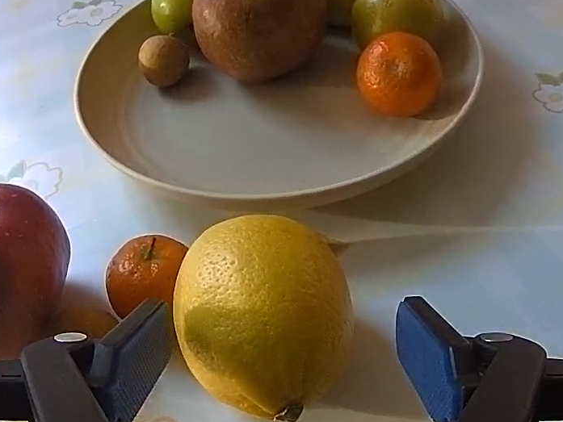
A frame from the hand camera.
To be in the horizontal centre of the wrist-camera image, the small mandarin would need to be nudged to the right.
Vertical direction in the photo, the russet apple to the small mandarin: down.
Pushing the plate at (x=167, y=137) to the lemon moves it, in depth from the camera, closer
